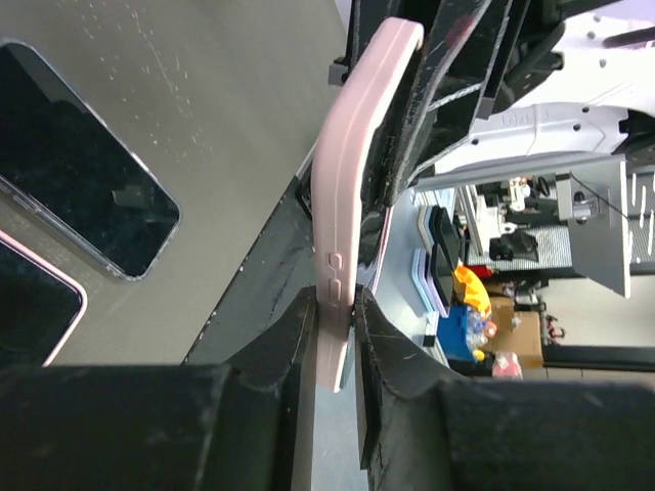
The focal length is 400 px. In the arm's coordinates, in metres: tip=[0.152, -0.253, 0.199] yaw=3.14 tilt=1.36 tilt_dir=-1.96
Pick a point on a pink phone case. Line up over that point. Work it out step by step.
Pink phone case: at (5, 239)
Going straight down, the gripper lands at: (77, 317)
Error right in the image ≈ -0.044 m
Error up in the image ≈ 0.038 m
Image right, in the arm's axes = (cos(yaw), sin(yaw)) = (cos(3.14), sin(3.14)) = (-1.000, 0.002)
Image up, in the arm's axes = (-sin(yaw), cos(yaw)) = (-0.002, -1.000)
Move = error right × image right + error up × image up = -0.044 × (-1.000, 0.002) + 0.038 × (-0.002, -1.000) = (0.044, -0.038) m
Goal = tip + move = (0.152, -0.253) + (0.044, -0.038) = (0.196, -0.291) m
Length of the move = √(0.044² + (-0.038)²) = 0.058 m
Already lined up (within 0.02 m)? 0.058 ≥ 0.02, so no
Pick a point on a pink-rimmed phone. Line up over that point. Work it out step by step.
Pink-rimmed phone: at (358, 112)
Going straight down, the gripper lands at: (77, 317)
Error right in the image ≈ -0.061 m (measured in the arm's xy plane; from this camera angle, the point appears right of the landing spot)
Error up in the image ≈ 0.030 m
Image right, in the arm's axes = (cos(yaw), sin(yaw)) = (cos(3.14), sin(3.14)) = (-1.000, 0.002)
Image up, in the arm's axes = (-sin(yaw), cos(yaw)) = (-0.002, -1.000)
Move = error right × image right + error up × image up = -0.061 × (-1.000, 0.002) + 0.030 × (-0.002, -1.000) = (0.061, -0.030) m
Goal = tip + move = (0.152, -0.253) + (0.061, -0.030) = (0.213, -0.283) m
Length of the move = √(0.061² + (-0.030)²) = 0.068 m
Already lined up (within 0.02 m)? 0.068 ≥ 0.02, so no
